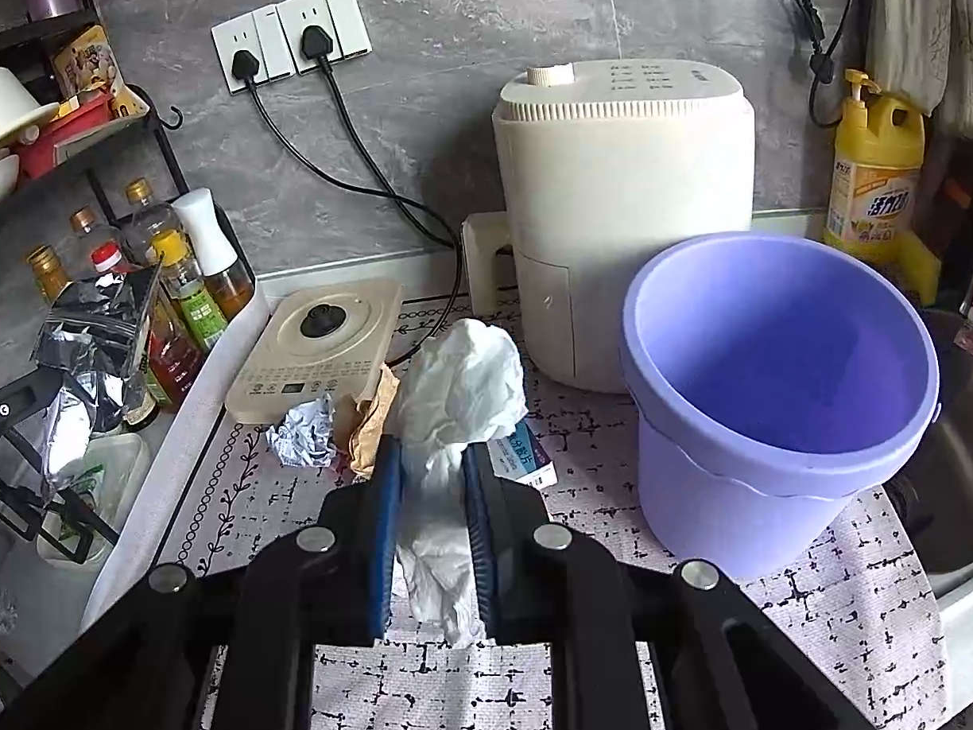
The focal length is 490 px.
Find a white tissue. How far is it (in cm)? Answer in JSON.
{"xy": [300, 440], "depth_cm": 39.4}
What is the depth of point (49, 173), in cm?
35.2
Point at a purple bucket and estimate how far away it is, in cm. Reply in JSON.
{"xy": [782, 379], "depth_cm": 29.8}
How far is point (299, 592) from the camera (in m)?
0.061
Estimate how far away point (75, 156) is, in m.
0.378
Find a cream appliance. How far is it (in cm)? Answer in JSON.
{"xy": [627, 157], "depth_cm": 27.6}
